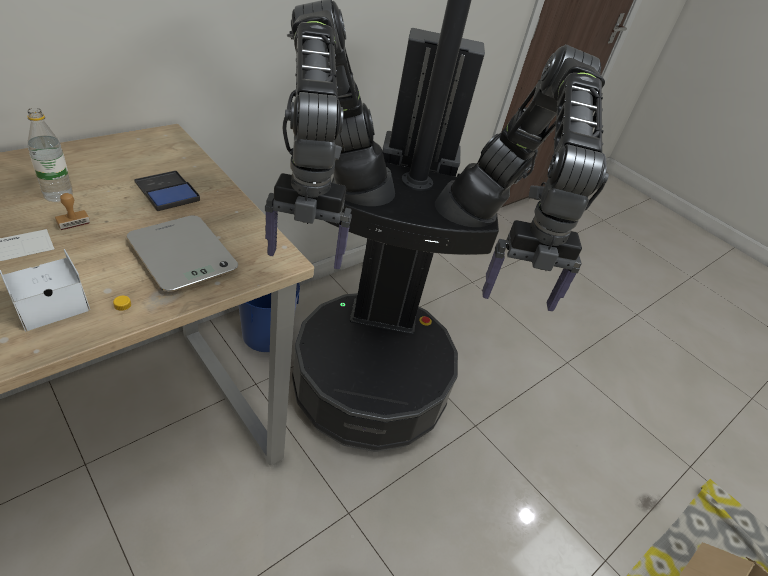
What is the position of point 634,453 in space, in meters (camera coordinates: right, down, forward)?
(0.968, 0.639, 2.081)

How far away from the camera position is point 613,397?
227.6cm

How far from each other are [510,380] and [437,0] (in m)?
1.505

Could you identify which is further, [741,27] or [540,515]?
[741,27]

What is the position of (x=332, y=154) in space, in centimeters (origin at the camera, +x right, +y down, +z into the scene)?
(-7.8, -20.1, 81.2)

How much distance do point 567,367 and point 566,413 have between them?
0.841ft

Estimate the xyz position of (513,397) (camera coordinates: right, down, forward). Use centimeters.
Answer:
(52.6, 44.5, 218.8)

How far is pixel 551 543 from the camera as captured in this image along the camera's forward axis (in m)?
1.762

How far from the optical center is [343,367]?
1.841 metres

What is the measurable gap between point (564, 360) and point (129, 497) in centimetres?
177.6

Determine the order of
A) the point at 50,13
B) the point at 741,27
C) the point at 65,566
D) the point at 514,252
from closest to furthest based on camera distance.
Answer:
the point at 514,252 < the point at 50,13 < the point at 65,566 < the point at 741,27

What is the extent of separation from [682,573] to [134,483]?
1.718 metres

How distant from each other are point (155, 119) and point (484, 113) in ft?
5.113

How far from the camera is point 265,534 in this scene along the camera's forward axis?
1.637 metres

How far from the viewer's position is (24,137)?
1395 millimetres

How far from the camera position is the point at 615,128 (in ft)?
11.780

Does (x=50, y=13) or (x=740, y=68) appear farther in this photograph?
(x=740, y=68)

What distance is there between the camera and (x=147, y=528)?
159.6cm

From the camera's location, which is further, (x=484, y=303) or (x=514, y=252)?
(x=484, y=303)

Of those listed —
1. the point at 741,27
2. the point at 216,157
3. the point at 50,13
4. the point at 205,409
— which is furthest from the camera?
the point at 741,27

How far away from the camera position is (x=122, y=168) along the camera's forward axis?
140.2cm

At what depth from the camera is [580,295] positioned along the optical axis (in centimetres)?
275.3

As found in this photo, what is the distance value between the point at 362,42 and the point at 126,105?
0.822 meters
